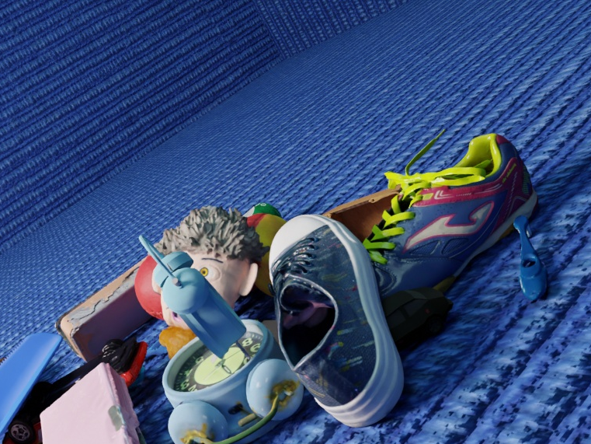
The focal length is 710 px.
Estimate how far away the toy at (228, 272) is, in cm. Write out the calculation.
Edge pixels: (147, 312), (253, 226)
Physical span ≈ 14.4 cm
Span in pixels = √((253 − 147)² + (312 − 226)²) = 136 px
Distance from the camera = focal length × physical span ÷ span in pixels = 710 × 14.4 ÷ 136 = 75.2 cm
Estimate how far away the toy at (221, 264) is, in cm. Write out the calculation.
Edge pixels: (134, 282), (285, 221)
Physical span ≈ 19.6 cm
Span in pixels = √((285 − 134)² + (282 − 221)²) = 163 px
Distance from the camera = focal length × physical span ÷ span in pixels = 710 × 19.6 ÷ 163 = 85.4 cm
